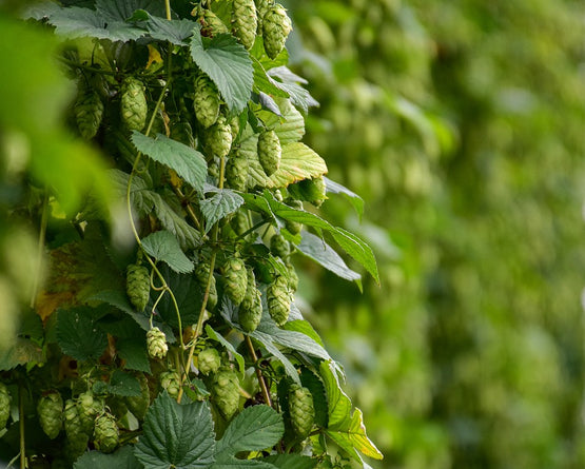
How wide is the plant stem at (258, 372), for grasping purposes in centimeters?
0.4 cm or so.
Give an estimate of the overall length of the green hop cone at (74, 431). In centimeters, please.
I'd guess 3.8 cm.
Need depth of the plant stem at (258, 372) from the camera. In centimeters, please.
Its depth is about 96.7 cm.
